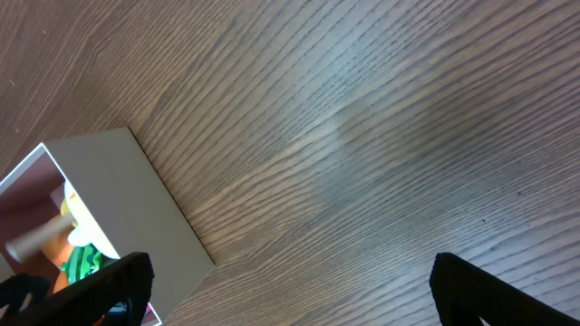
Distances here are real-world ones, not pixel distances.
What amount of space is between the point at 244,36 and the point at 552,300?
34.6 centimetres

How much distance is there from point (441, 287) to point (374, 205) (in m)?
0.182

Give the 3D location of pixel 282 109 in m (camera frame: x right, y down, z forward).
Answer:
(-0.005, -0.049, 0.271)

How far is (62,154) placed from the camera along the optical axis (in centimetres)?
25.4

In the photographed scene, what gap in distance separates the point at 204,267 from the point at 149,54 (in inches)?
9.23

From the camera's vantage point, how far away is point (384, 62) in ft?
0.773

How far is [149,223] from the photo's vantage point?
0.292 m

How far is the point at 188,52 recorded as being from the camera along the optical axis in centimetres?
28.6

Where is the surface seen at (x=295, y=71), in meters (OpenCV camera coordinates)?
(0.008, -0.079, 0.259)

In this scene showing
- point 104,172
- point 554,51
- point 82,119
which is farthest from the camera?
point 82,119

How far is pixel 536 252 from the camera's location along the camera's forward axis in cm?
23.7

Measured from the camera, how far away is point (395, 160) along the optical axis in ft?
0.828

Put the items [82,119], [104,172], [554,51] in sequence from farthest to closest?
[82,119], [104,172], [554,51]

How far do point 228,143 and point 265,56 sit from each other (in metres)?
0.092

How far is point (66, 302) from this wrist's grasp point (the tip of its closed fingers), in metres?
0.057

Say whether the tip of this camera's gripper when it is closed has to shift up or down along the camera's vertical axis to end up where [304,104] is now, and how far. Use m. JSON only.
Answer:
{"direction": "up", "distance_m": 0.086}

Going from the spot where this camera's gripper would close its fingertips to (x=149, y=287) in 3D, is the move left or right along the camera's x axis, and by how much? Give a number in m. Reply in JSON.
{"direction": "left", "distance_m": 0.045}

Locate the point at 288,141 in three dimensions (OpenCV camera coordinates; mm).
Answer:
(1, -19, 278)

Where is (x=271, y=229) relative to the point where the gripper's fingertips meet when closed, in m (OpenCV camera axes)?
(-0.016, 0.036, 0.213)

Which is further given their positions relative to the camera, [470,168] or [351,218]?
[351,218]

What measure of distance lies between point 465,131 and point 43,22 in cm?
45.0

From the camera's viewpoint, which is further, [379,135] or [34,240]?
[34,240]

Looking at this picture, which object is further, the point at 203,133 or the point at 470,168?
the point at 203,133

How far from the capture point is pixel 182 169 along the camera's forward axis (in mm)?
324

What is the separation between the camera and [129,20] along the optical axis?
0.975ft

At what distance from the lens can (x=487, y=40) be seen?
0.211 m

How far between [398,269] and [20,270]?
424mm
